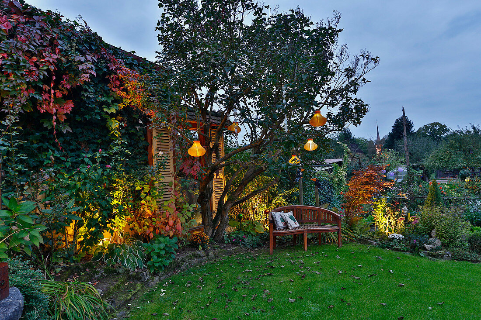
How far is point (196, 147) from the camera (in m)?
4.230
